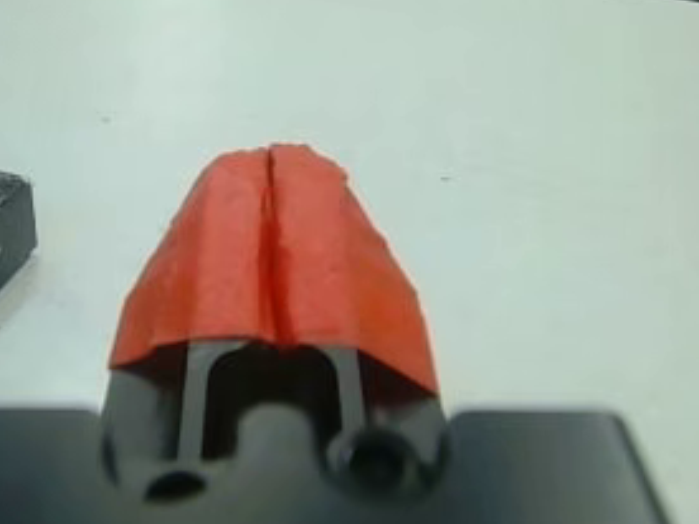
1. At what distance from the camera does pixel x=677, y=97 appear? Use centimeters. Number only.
44.1
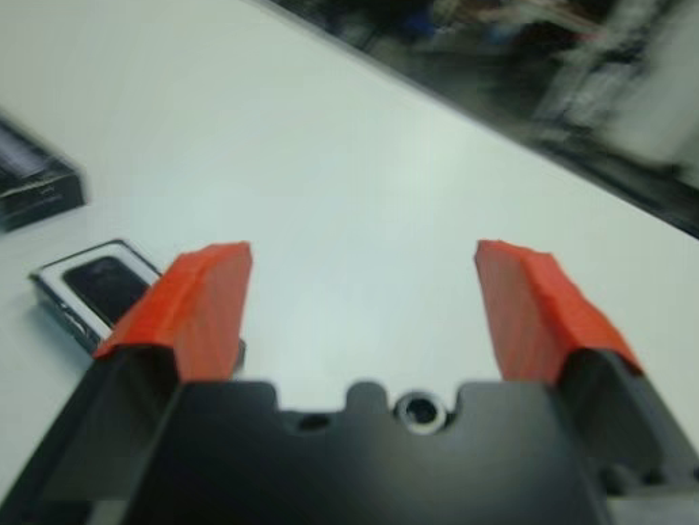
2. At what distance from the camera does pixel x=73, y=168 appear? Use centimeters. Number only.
27.1
